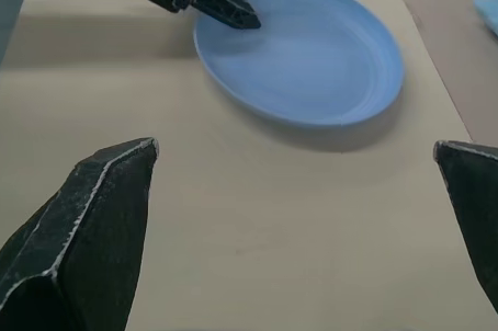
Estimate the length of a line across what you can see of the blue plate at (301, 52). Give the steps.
Actual span ≈ 18.7 cm
Edges: (201, 14), (399, 90)
Span in pixels = √((399 - 201)² + (90 - 14)²) = 212 px
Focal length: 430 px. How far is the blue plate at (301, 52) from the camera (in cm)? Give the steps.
Depth = focal length · actual span / span in pixels = 430 · 18.7 / 212 = 37.9 cm
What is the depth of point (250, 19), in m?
0.39
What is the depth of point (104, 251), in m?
0.07
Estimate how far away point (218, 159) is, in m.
0.31
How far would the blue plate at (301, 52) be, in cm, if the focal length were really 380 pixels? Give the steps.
Depth = focal length · actual span / span in pixels = 380 · 18.7 / 212 = 33.5 cm
